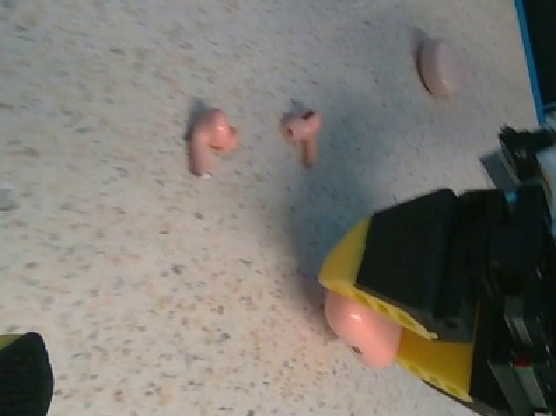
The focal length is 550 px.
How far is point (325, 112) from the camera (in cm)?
33.1
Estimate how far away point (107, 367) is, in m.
0.193
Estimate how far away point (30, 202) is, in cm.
18.4
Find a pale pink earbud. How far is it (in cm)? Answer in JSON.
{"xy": [213, 135], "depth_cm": 24.3}
